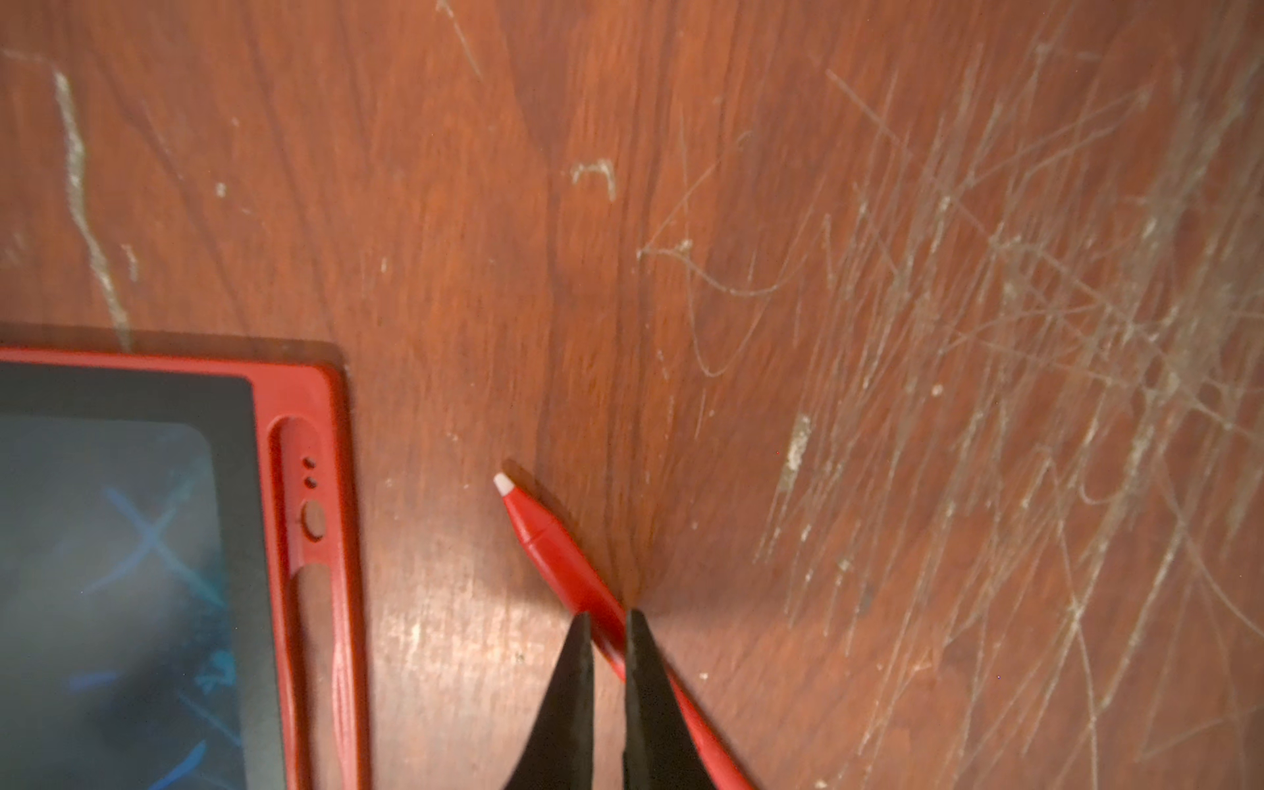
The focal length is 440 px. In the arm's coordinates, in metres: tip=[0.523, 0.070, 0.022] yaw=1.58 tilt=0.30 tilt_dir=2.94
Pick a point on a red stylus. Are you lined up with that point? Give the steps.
Red stylus: at (550, 547)
Spot straight below the gripper: (615, 625)
Offset right in the image ≈ -0.014 m
Offset up in the image ≈ 0.019 m
Image right, in the arm's axes = (cos(yaw), sin(yaw)) = (cos(1.58), sin(1.58)) = (-0.009, 1.000)
Image up, in the arm's axes = (-sin(yaw), cos(yaw)) = (-1.000, -0.009)
Move = offset right × image right + offset up × image up = -0.014 × (-0.009, 1.000) + 0.019 × (-1.000, -0.009) = (-0.019, -0.014) m
Target = tip + move = (0.523, 0.070) + (-0.019, -0.014) = (0.504, 0.056) m
Length of the move = √((-0.019)² + (-0.014)²) = 0.024 m
Lined up (within 0.02 m)? 0.024 ≥ 0.02, so no
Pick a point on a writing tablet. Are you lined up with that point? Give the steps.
Writing tablet: at (173, 467)
Spot straight below the gripper: (615, 625)
Offset right in the image ≈ -0.090 m
Offset up in the image ≈ 0.036 m
Image right, in the arm's axes = (cos(yaw), sin(yaw)) = (cos(1.58), sin(1.58)) = (-0.009, 1.000)
Image up, in the arm's axes = (-sin(yaw), cos(yaw)) = (-1.000, -0.009)
Move = offset right × image right + offset up × image up = -0.090 × (-0.009, 1.000) + 0.036 × (-1.000, -0.009) = (-0.035, -0.090) m
Target = tip + move = (0.523, 0.070) + (-0.035, -0.090) = (0.488, -0.020) m
Length of the move = √((-0.035)² + (-0.090)²) = 0.097 m
Lined up (within 0.02 m)? 0.097 ≥ 0.02, so no
